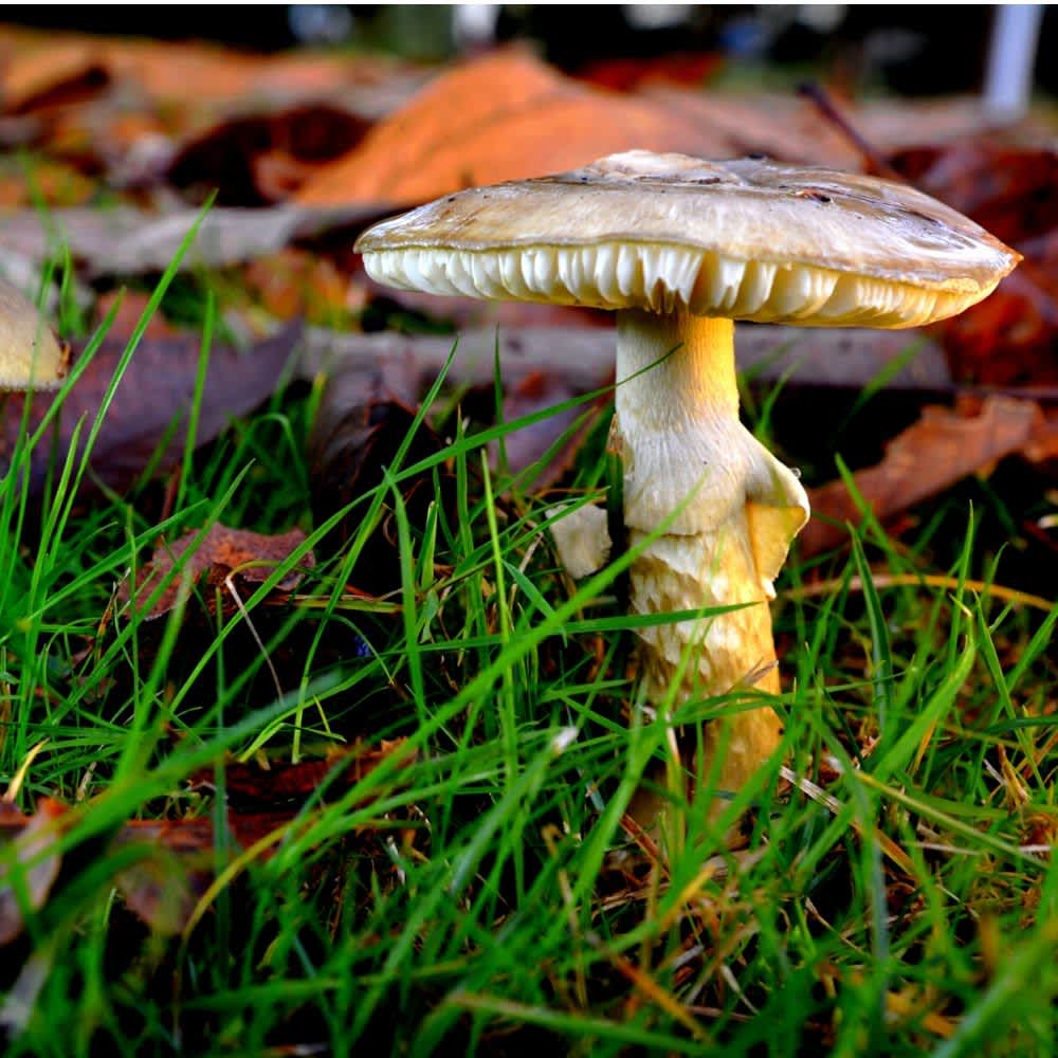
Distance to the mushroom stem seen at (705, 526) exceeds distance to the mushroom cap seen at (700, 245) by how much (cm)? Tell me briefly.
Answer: About 4.5 cm.
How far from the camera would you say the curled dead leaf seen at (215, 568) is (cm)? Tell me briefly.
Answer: About 25.0 cm from the camera.
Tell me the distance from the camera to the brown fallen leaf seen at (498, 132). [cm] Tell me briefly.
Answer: 47.3 cm or so.
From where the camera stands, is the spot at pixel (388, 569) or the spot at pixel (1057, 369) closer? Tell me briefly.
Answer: Going with the spot at pixel (388, 569).
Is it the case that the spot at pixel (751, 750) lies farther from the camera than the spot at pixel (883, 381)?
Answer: no
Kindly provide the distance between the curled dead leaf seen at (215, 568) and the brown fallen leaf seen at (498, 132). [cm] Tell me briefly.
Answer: Close to 25.9 cm.
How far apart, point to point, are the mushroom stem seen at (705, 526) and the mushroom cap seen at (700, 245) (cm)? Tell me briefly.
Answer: About 5.8 cm, straight-line.
